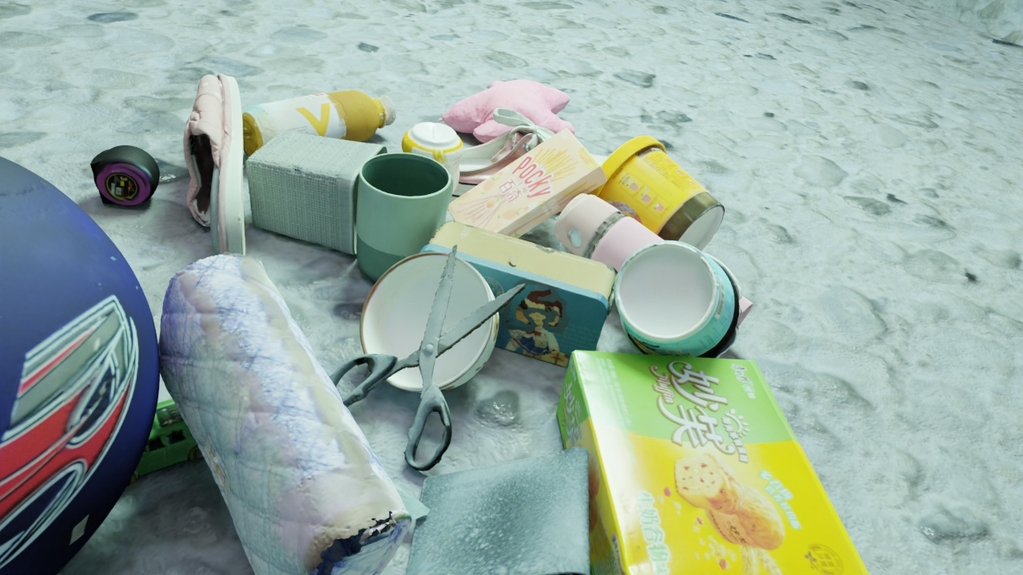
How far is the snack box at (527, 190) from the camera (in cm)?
77.0
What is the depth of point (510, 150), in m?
0.813
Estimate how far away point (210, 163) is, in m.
0.691
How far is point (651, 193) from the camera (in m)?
0.735
